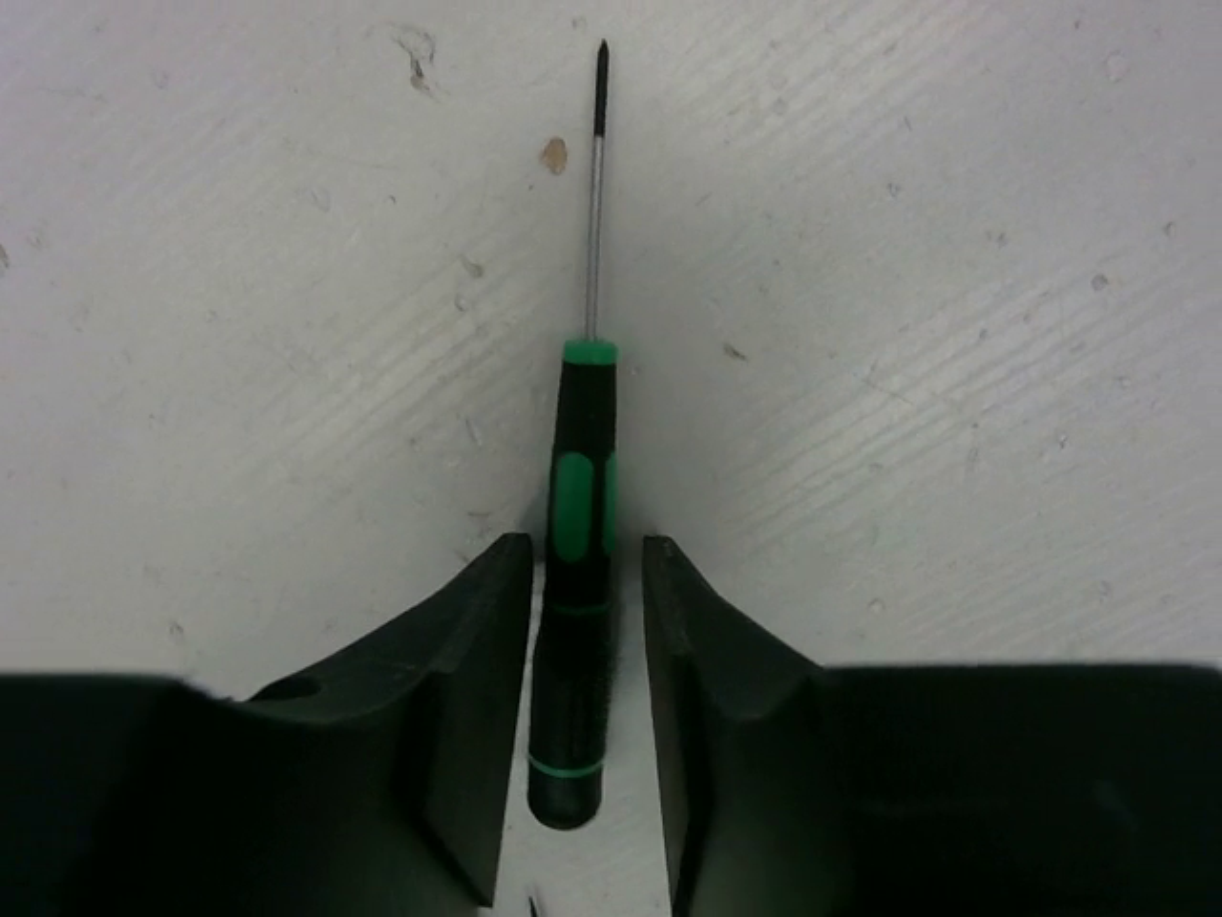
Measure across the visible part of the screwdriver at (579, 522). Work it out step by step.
Actual size ≈ 14.1 cm
Edges: (564, 828), (604, 42)
Apparent size = √((604 − 564)² + (828 − 42)²) = 787 px
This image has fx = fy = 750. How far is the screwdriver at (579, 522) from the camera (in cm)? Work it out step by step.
Distance from the camera = focal length × actual size / apparent size = 750 × 14.1 / 787 = 13.4 cm
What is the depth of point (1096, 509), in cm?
13.6
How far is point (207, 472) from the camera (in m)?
0.144
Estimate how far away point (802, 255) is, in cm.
12.5
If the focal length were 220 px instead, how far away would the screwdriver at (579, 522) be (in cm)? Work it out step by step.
Distance from the camera = focal length × actual size / apparent size = 220 × 14.1 / 787 = 3.9 cm
